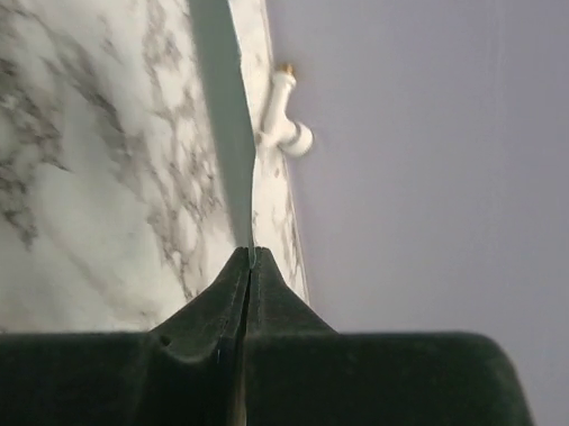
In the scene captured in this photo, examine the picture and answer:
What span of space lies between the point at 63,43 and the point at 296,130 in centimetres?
28.3

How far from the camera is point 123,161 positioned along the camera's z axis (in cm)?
33.1

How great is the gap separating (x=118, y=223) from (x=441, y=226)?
0.354 metres

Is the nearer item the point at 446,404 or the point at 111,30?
the point at 446,404

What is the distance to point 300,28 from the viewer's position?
48.5 centimetres

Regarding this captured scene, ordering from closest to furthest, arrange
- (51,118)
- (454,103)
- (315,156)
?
(51,118), (454,103), (315,156)

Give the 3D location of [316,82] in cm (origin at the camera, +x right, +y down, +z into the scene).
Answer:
(3.7, -15.0, 50.4)

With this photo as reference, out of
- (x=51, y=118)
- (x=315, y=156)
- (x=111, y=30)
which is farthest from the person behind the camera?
(x=315, y=156)

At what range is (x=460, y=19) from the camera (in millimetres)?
407

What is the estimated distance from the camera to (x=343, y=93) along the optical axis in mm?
495

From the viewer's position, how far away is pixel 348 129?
1.681ft

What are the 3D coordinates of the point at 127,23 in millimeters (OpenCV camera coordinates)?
(-118, -143, 322)

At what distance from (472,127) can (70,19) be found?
37.2 cm

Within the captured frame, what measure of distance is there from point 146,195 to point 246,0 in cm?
23.8

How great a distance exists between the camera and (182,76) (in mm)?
378

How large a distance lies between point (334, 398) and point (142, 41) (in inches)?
14.06

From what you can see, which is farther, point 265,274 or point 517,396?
point 265,274

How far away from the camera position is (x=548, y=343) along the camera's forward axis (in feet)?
1.685

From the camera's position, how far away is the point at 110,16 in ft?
1.012

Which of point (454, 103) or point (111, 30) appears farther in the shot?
point (454, 103)

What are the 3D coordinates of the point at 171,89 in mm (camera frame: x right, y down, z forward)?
(-96, -105, 368)

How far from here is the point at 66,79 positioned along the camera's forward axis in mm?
284

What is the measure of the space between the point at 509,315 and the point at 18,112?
0.529 metres
